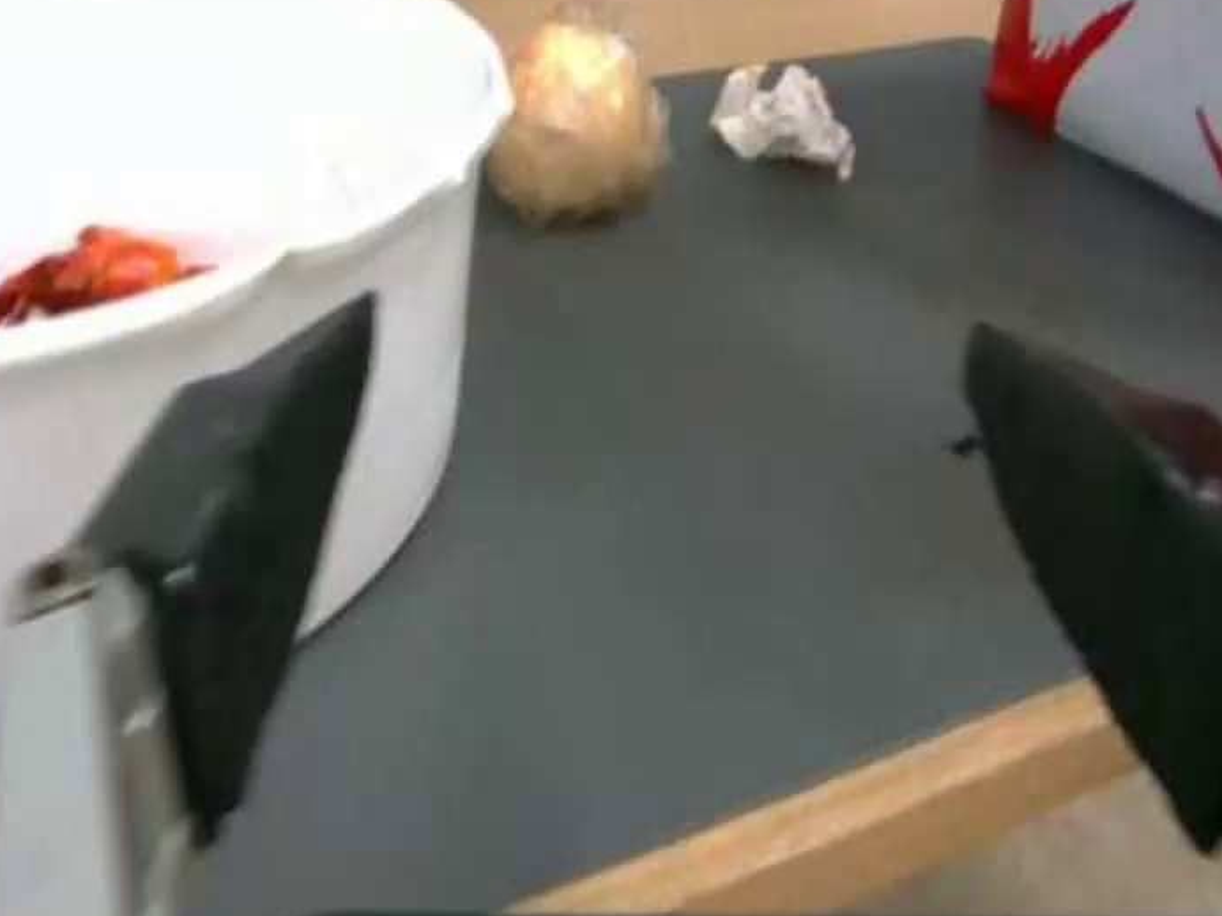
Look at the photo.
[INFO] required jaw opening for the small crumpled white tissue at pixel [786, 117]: 5 cm
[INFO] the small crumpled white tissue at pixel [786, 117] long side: 7 cm
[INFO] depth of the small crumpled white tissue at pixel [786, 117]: 43 cm
